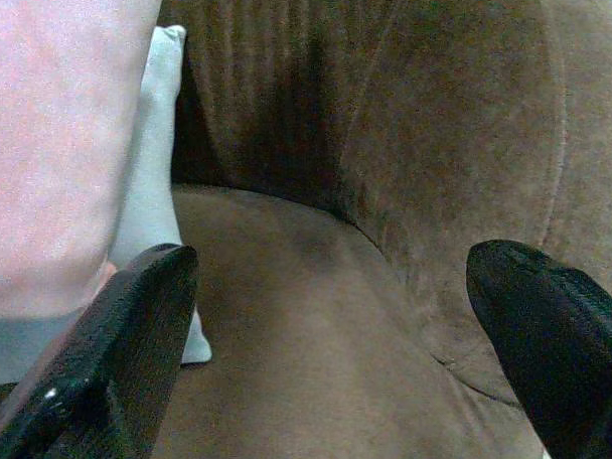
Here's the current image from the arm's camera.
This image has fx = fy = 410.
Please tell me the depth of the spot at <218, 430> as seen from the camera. The scene depth at the spot at <218, 430> is 35.1cm.
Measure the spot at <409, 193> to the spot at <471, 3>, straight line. The distance separating the spot at <409, 193> and the spot at <471, 3> is roughly 17.6cm.
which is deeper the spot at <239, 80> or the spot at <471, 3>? Comparing the spot at <239, 80> with the spot at <471, 3>, the object at greater depth is the spot at <239, 80>.
